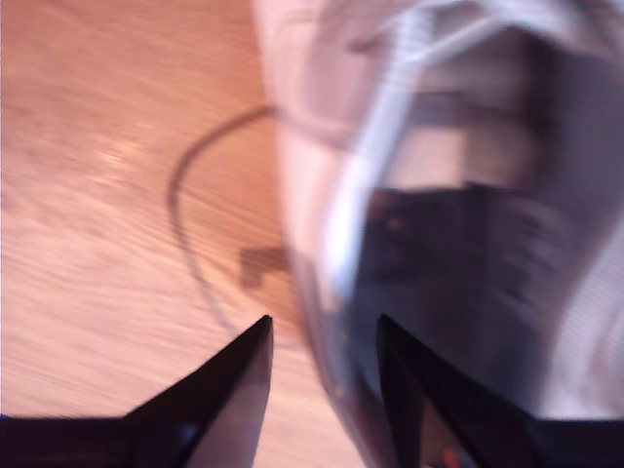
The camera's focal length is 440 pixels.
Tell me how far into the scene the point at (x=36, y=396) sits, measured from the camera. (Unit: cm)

20.4

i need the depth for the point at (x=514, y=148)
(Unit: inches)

7.1

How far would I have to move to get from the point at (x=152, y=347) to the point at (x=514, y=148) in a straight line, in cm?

17.7

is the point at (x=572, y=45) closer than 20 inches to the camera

yep

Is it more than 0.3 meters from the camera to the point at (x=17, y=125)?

nope

